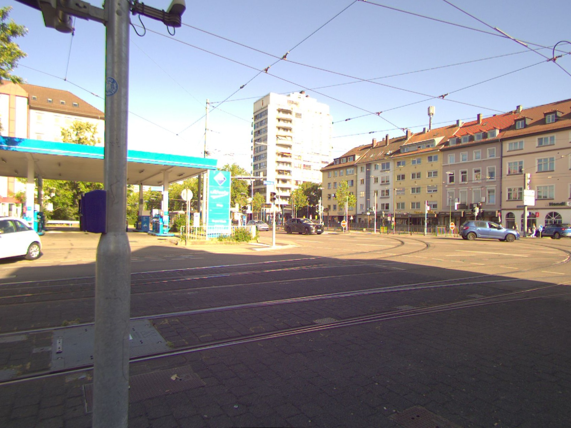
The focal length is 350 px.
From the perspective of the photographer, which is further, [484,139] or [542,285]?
[484,139]

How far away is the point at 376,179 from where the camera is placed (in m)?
77.4

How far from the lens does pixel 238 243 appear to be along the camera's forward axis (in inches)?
722

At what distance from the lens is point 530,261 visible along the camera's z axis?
12.4 m

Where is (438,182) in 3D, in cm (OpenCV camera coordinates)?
(2763, -553, 6538)

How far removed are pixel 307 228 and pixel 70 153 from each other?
2228 centimetres

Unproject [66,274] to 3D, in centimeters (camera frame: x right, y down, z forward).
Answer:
(-493, 132, 764)

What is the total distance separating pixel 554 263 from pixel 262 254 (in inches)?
384

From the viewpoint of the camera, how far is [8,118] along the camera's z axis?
1816 inches

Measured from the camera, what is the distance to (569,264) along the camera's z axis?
11.7m

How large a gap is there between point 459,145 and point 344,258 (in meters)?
58.8

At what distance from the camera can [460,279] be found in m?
8.30

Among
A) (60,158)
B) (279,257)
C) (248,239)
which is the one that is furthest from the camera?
(60,158)

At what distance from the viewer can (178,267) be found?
925 cm

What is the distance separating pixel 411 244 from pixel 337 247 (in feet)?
15.9

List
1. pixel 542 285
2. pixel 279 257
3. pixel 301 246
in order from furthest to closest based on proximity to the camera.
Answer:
pixel 301 246
pixel 279 257
pixel 542 285

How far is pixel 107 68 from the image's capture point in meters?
1.54

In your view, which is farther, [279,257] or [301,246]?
[301,246]

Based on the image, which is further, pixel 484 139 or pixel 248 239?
pixel 484 139

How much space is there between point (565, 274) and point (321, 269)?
6230mm

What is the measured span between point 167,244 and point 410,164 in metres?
62.5

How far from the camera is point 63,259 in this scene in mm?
11406

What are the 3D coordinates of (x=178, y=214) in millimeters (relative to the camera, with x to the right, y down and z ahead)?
(-10762, 64, 34637)
